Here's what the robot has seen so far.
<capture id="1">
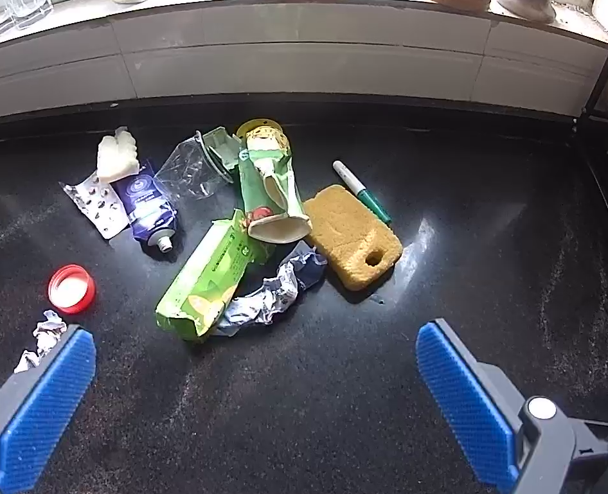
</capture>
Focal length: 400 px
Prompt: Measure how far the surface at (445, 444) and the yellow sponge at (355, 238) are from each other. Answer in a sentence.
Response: The distance of the surface at (445, 444) from the yellow sponge at (355, 238) is about 21.0 cm.

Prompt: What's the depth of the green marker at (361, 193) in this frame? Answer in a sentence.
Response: The green marker at (361, 193) has a depth from the camera of 41.8 cm.

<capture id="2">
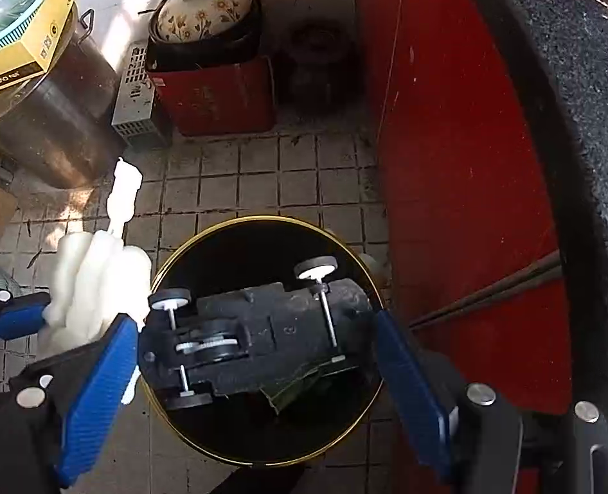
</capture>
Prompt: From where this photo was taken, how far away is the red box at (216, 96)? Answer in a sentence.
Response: The camera sees the red box at (216, 96) at a depth of 82.2 cm.

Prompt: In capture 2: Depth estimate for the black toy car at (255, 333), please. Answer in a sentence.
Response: Looking through the camera, the black toy car at (255, 333) is about 11.5 cm away.

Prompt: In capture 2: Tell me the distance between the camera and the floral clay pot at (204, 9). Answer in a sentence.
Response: The floral clay pot at (204, 9) lies at roughly 68.3 cm from the camera.

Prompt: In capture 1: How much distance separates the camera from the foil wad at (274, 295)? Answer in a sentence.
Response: The foil wad at (274, 295) lies at roughly 34.4 cm from the camera.

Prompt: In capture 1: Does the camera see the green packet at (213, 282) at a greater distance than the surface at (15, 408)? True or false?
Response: true

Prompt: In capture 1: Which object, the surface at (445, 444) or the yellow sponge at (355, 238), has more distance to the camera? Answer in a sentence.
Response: Seen from the camera, of the surface at (445, 444) and the yellow sponge at (355, 238) the further one is the yellow sponge at (355, 238).

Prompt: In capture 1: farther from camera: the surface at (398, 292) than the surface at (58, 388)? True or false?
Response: true

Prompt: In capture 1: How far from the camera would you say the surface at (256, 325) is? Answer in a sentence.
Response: In camera coordinates, the surface at (256, 325) has a depth of 35.6 cm.

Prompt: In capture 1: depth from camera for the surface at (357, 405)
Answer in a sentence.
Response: The distance from the camera to the surface at (357, 405) is 31.9 cm.

